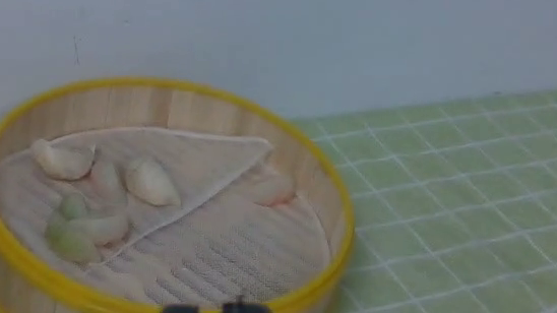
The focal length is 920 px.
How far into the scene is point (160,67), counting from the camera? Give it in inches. 29.2 inches
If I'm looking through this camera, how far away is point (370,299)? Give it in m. 0.676 metres
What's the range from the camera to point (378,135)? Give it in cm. 86.5 centimetres
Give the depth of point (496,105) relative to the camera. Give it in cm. 96.4 centimetres
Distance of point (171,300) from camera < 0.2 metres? no
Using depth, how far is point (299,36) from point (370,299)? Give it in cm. 24.4 centimetres
